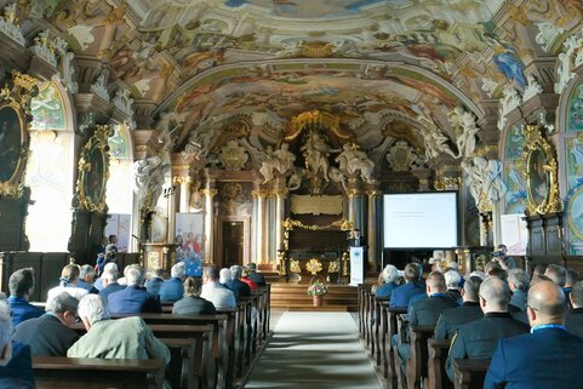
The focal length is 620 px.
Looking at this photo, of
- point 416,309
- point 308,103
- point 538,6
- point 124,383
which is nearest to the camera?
point 124,383

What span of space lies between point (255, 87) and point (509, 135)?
27.1ft

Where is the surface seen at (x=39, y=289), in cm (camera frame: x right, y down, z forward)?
(-438, 164, 1080)

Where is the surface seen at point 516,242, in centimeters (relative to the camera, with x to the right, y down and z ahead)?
(522, 112, 1435)

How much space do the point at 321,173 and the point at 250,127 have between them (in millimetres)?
3341

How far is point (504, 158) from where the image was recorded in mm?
15512

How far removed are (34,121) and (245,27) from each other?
17.4 ft

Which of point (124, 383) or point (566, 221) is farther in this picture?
point (566, 221)

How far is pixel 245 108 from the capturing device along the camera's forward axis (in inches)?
884

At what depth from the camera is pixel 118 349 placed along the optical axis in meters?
4.09

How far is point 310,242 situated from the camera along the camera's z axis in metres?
24.5

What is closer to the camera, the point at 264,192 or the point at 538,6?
the point at 538,6

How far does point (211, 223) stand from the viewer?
23923mm

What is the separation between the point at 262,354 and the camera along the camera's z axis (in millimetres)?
9958

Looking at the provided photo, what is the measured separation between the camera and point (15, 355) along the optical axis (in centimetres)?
266

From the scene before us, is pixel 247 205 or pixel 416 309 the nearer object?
pixel 416 309

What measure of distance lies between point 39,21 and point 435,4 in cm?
793

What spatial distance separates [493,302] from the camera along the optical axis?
4.10 metres

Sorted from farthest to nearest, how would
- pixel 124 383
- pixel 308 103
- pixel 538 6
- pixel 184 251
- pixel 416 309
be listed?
pixel 308 103 → pixel 184 251 → pixel 538 6 → pixel 416 309 → pixel 124 383

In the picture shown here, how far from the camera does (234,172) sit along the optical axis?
24.5 meters

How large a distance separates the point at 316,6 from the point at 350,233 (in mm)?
11595

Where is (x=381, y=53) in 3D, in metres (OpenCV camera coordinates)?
(2.41, -3.78, 16.66)

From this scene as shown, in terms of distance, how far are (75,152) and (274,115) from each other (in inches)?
470
